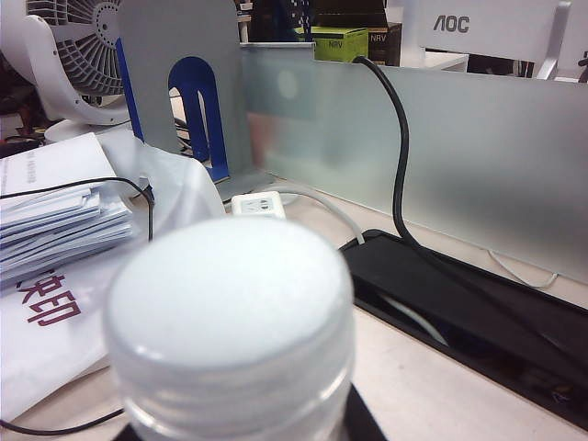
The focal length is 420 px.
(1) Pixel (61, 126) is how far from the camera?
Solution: Roughly 713 mm.
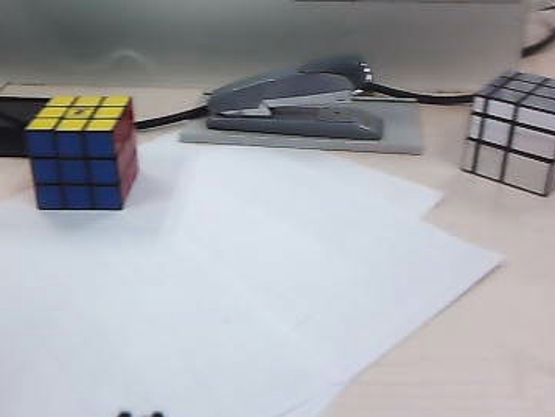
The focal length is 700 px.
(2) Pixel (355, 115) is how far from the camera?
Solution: Roughly 547 mm.
